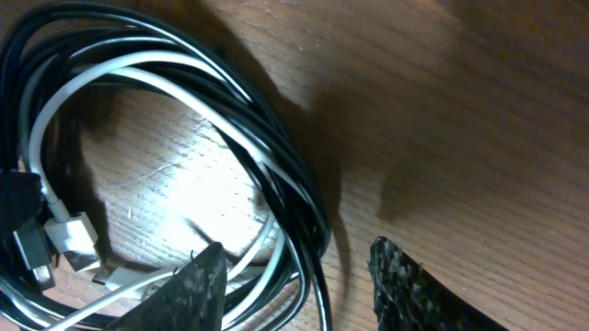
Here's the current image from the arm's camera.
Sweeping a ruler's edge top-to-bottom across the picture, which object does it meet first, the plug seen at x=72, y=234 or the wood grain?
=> the wood grain
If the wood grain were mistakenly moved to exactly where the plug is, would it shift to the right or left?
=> left
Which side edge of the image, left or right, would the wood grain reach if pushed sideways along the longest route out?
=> left
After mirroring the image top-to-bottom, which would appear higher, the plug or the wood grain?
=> the plug
